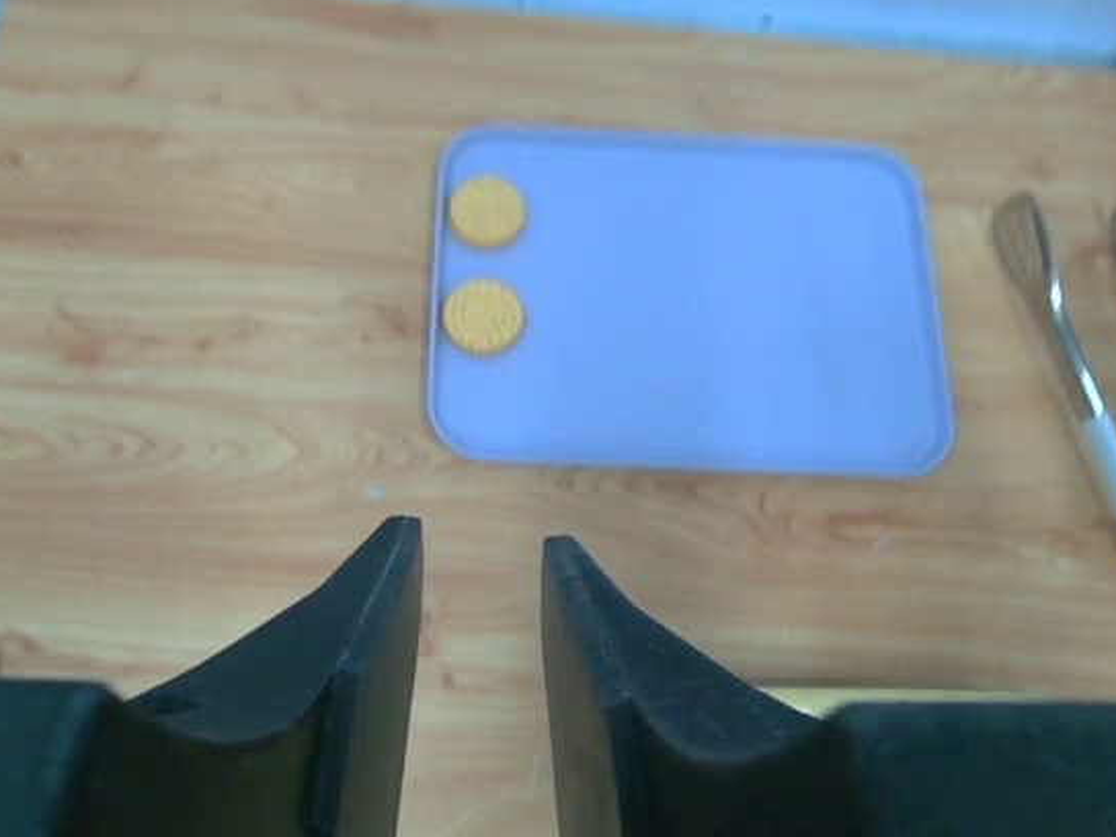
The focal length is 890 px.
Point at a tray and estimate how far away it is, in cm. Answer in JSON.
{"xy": [719, 257], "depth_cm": 55.1}
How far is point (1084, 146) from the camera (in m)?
0.59
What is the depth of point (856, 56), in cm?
60.7
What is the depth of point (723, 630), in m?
0.48
